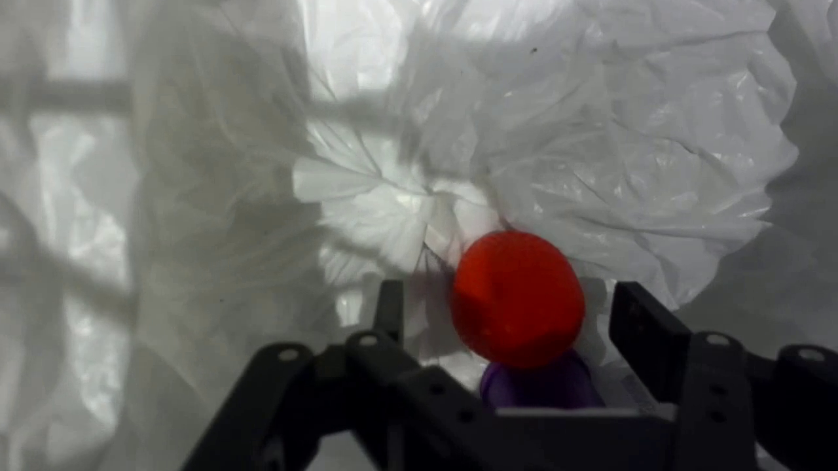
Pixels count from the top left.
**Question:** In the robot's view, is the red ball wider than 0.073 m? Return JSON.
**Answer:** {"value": false}

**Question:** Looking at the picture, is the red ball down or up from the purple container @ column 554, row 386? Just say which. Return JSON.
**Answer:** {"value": "up"}

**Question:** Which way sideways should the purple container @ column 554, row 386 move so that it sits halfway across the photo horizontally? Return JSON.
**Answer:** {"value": "left"}

